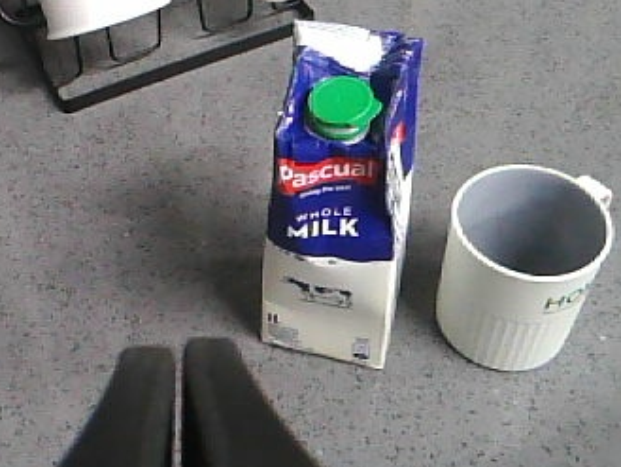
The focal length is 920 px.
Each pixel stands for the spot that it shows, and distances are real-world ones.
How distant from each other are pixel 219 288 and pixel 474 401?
6.69 inches

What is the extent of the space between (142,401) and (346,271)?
40.0 centimetres

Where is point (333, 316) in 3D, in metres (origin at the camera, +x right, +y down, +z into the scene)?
(0.012, 0.047, 0.537)

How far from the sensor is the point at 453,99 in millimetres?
719

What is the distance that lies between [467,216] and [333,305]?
9.8cm

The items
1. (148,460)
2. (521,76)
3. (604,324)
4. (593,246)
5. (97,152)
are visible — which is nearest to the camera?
(148,460)

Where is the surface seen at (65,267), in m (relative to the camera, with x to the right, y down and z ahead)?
(-0.164, 0.023, 0.611)

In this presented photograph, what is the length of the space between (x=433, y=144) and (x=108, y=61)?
266 millimetres

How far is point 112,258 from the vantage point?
61.8 centimetres

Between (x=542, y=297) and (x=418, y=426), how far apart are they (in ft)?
0.346

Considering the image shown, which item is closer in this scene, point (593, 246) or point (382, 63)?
point (382, 63)

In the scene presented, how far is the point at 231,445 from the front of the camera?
0.290ft

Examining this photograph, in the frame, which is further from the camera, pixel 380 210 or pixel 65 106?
pixel 65 106

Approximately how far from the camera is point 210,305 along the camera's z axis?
598 millimetres

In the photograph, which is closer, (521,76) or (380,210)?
(380,210)

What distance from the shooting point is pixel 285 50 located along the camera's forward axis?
29.70 inches

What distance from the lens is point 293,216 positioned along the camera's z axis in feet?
1.533

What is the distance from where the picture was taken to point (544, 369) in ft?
1.878

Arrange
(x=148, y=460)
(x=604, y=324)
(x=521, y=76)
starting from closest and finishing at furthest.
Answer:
1. (x=148, y=460)
2. (x=604, y=324)
3. (x=521, y=76)

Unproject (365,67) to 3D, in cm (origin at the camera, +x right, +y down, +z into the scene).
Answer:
(2.7, -8.1, 45.4)

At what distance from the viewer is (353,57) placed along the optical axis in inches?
17.92

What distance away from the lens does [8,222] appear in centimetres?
63.3

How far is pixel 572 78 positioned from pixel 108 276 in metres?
0.382
